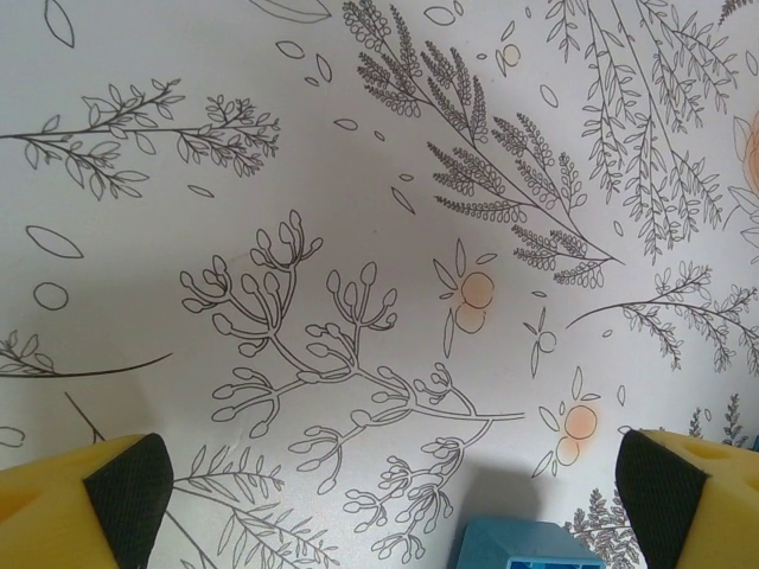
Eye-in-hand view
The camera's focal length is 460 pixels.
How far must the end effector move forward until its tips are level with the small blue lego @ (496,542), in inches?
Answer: 0.3 in.
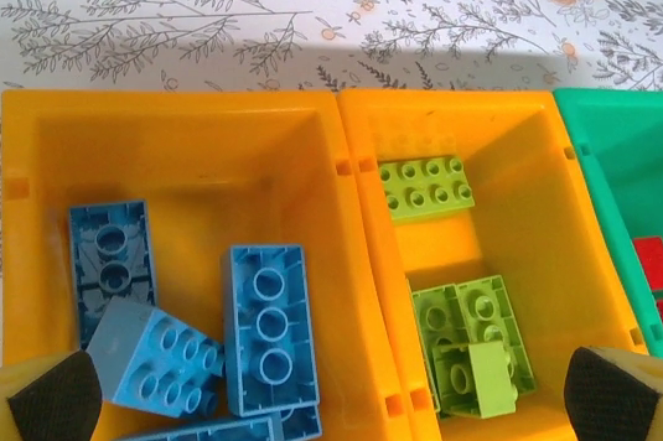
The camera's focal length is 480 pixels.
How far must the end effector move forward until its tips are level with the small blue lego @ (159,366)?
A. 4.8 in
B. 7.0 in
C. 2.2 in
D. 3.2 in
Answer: C.
